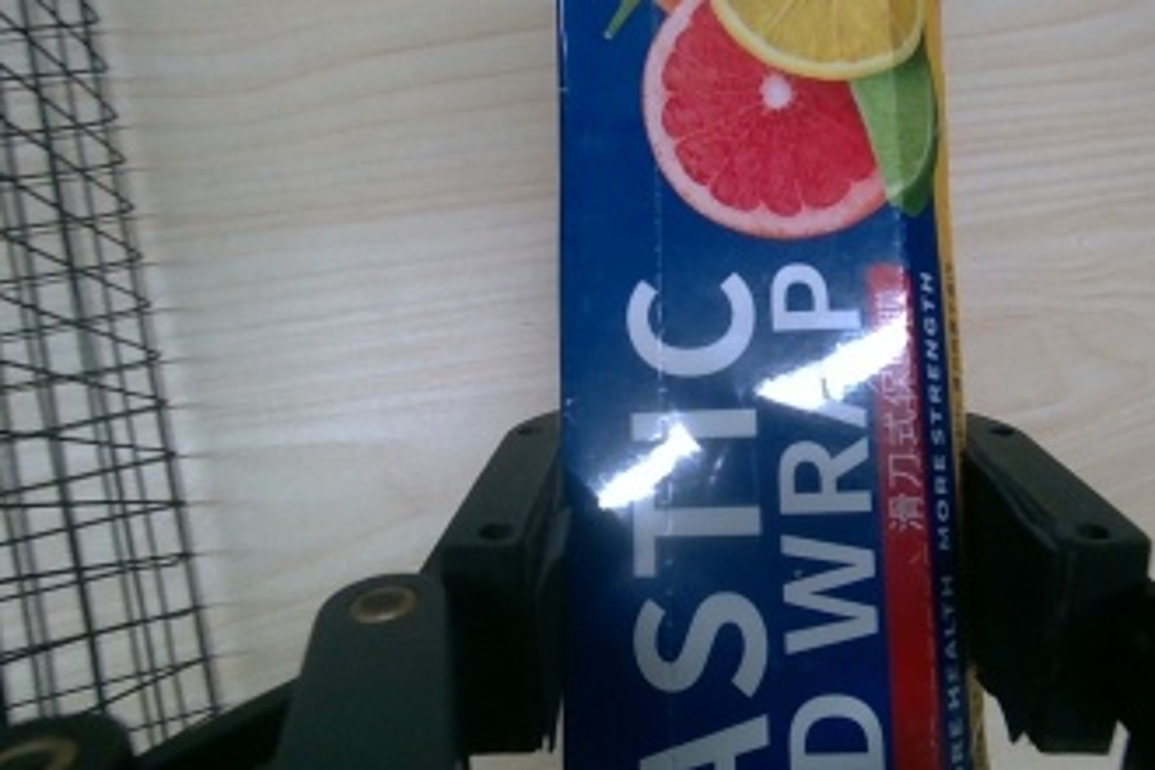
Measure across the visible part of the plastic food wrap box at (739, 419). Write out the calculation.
Actual size ≈ 4.4 cm
Opposite edges: (561, 421), (963, 418)
Size in the image = √((963 − 561)² + (421 − 418)²) = 402 px
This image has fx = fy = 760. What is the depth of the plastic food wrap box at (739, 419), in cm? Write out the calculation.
Depth = focal length × actual size / size in the image = 760 × 4.4 / 402 = 8.3 cm
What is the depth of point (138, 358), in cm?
19.4
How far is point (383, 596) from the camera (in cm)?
6.7
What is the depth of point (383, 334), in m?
0.205
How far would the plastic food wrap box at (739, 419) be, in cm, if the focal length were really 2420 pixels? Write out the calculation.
Depth = focal length × actual size / size in the image = 2420 × 4.4 / 402 = 26.5 cm
